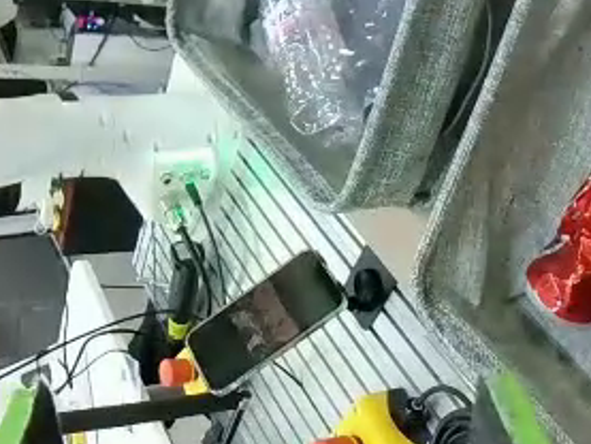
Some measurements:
What's the camera-distance offset of point column 99, row 366 beyond point column 350, row 238?
A: 0.192 meters
B: 0.446 meters
C: 0.126 meters
D: 0.292 meters

B

camera to point column 116, row 141 distance pls
A: 0.289 meters
B: 0.156 meters
C: 0.986 meters
D: 0.534 meters

C

Of point column 521, row 22 and point column 7, row 135, which one is farther from the camera?
A: point column 7, row 135
B: point column 521, row 22

A

distance point column 261, row 406 and point column 521, row 22
A: 0.751 meters
B: 1.400 meters

A

How far back from the lens is point column 261, row 406?
A: 1.554 meters
B: 3.815 meters
C: 2.435 meters
D: 0.991 meters

D

What distance is point column 205, row 274 from the camera at?
A: 3.616 meters
B: 1.955 meters
C: 6.688 meters
D: 1.057 meters

D

How far are point column 7, row 135 and point column 350, row 238 from each other?
A: 0.436 meters
B: 0.868 meters
C: 0.219 meters

A

